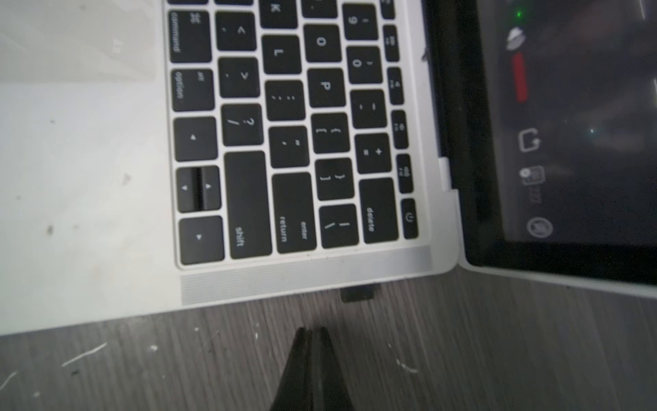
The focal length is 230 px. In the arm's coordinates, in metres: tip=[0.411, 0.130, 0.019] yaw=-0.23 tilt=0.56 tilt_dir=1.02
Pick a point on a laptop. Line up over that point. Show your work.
Laptop: pixel (240, 150)
Spot straight below the gripper: (317, 338)
Gap right in the picture ≈ -0.032 m
Gap up in the picture ≈ 0.072 m
Picture right, in the arm's axes = (cos(yaw), sin(yaw)) = (cos(-0.23), sin(-0.23)) = (0.974, -0.228)
Picture up, in the arm's axes = (-sin(yaw), cos(yaw)) = (0.228, 0.974)
Move = gap right * picture right + gap up * picture up = -0.032 * (0.974, -0.228) + 0.072 * (0.228, 0.974) = (-0.015, 0.077) m
New position = tip + move = (0.411, 0.130) + (-0.015, 0.077) = (0.396, 0.207) m
Distance to move = sqrt((-0.015)^2 + 0.077^2) = 0.078 m
Lined up before moving (within 0.02 m)? 0.078 >= 0.02, so no
